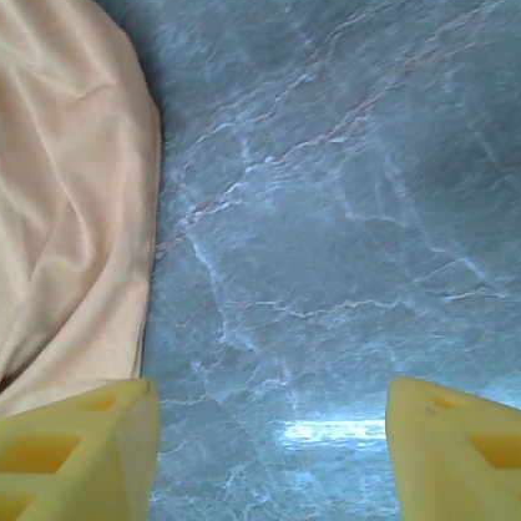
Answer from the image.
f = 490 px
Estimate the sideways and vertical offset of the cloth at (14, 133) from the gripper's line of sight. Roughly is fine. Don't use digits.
left nine centimetres / up two centimetres
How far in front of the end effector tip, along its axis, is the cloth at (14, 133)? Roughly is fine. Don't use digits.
ten centimetres
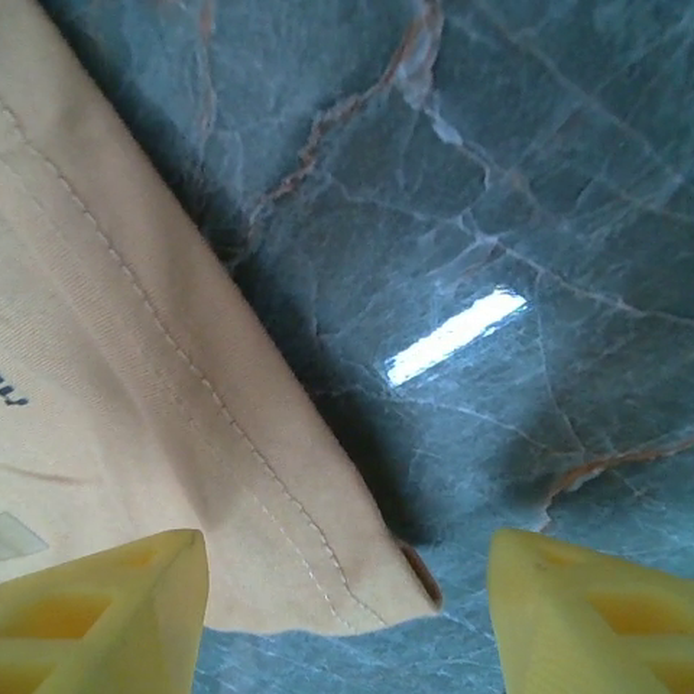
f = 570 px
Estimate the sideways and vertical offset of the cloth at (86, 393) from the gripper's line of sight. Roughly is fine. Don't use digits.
left five centimetres / up two centimetres
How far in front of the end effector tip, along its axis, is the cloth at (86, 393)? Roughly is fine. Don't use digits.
two centimetres
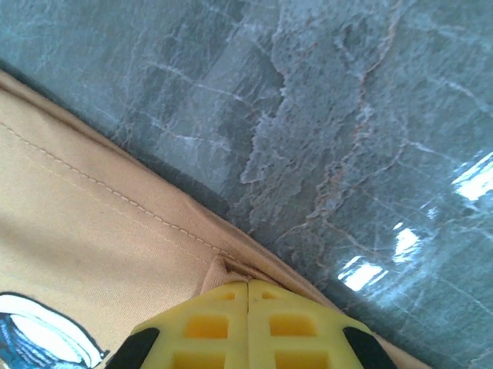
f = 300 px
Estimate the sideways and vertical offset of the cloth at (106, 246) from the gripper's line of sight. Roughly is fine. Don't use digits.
left five centimetres / up one centimetre
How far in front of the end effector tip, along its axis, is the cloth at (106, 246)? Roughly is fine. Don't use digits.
one centimetre
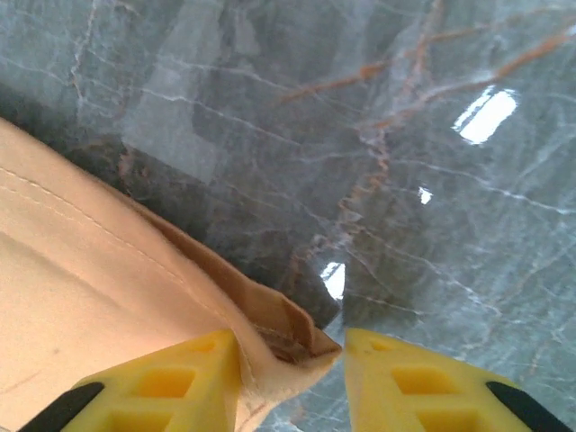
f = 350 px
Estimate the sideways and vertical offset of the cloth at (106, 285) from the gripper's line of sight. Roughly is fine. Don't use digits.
left five centimetres / up one centimetre
